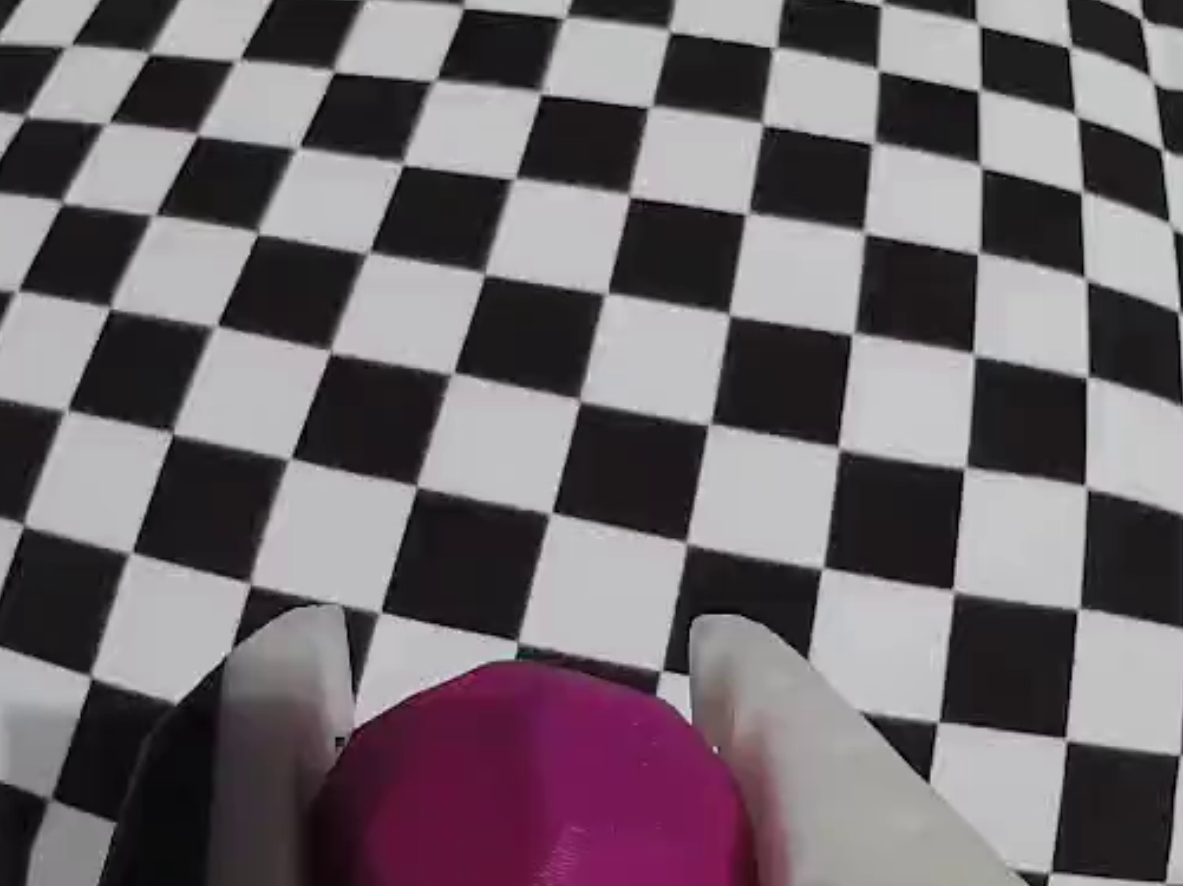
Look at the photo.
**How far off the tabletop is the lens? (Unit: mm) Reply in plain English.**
The lens's height over the tabletop is 171 millimetres.

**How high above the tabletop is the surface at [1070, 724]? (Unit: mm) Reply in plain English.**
Relative to the tabletop, the height of the surface at [1070, 724] is 0 millimetres.

